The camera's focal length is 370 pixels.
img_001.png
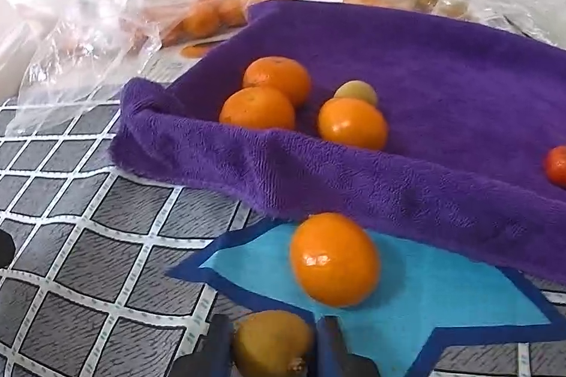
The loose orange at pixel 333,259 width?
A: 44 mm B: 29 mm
B
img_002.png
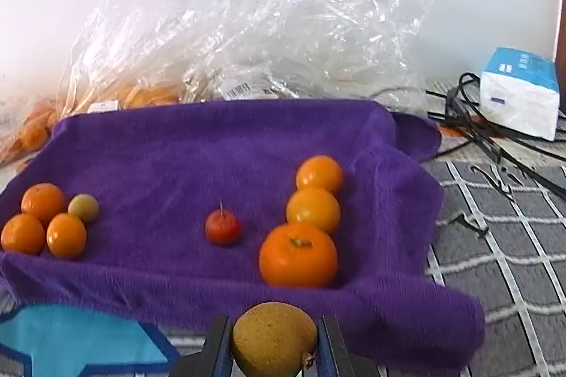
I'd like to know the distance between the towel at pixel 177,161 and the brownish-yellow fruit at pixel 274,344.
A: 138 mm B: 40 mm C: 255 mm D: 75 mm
C
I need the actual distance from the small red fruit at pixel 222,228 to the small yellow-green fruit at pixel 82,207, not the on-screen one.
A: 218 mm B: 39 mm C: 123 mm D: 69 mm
C
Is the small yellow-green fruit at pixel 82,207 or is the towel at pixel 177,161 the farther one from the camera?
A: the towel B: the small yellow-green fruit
A
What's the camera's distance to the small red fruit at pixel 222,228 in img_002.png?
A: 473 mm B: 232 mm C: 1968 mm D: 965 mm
B
